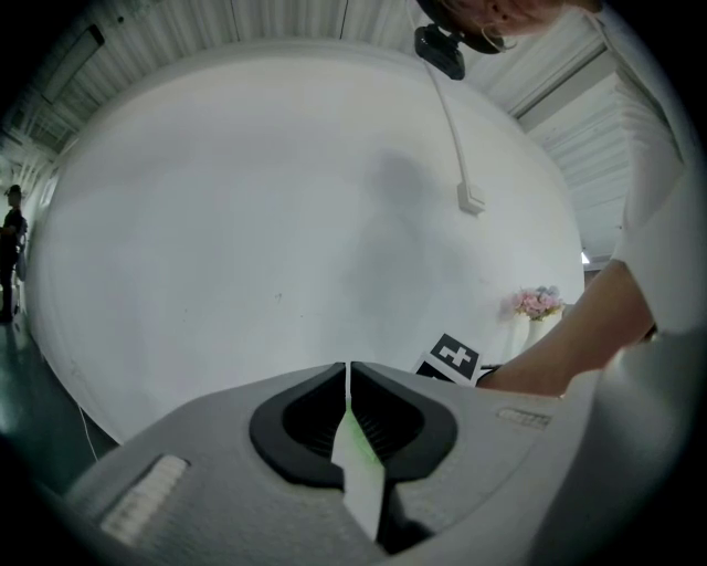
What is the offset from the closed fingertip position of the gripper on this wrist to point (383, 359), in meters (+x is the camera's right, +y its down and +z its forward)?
(0.073, 0.140, 0.270)

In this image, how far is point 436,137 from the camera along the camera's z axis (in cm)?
46.5

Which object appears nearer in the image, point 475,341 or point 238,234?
point 238,234

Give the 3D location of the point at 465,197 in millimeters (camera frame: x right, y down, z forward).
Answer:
(358, -261, 426)

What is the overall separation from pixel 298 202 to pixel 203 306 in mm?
340

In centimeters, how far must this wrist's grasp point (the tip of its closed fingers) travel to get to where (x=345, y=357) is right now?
28.6

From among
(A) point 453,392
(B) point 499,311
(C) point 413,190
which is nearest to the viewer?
(A) point 453,392

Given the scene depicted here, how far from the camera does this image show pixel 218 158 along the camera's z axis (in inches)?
13.30

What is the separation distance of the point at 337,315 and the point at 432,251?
30.3cm

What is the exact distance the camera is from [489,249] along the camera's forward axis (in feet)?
1.537

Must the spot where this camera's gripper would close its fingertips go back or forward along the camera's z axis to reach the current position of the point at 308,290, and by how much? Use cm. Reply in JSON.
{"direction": "forward", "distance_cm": 25.5}

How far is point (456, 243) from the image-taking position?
17.39 inches

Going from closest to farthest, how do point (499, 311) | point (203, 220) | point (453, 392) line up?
point (453, 392), point (203, 220), point (499, 311)

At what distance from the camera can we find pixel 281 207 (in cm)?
36.4

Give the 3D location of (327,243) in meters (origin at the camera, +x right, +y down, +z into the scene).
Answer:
(-0.053, -0.086, 0.378)

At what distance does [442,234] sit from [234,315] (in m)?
0.577

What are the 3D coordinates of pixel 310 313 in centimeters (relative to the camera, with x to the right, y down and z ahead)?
(-8.8, 7.3, 36.2)

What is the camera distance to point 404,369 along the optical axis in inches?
15.20

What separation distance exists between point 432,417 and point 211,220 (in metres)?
0.515

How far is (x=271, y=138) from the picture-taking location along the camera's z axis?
1.204 ft

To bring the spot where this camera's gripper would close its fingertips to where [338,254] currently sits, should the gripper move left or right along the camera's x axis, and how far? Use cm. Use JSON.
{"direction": "left", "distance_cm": 3.6}

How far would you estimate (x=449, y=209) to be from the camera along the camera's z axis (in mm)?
446

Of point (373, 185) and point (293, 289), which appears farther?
point (373, 185)

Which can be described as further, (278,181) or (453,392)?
(278,181)

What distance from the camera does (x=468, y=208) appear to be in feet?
1.460

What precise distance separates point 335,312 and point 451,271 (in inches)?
13.41

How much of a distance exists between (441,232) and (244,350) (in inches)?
23.43
